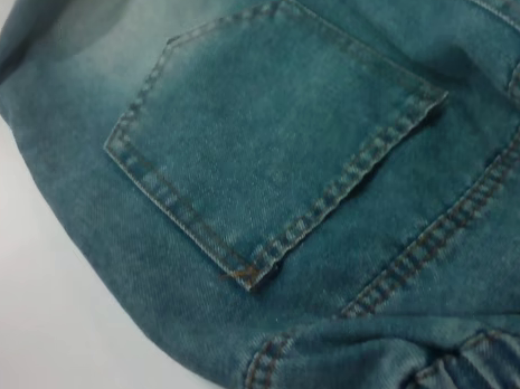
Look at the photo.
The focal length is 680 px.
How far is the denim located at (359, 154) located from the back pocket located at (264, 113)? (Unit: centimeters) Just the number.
5
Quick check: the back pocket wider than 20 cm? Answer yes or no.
No.
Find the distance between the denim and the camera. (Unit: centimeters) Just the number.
28
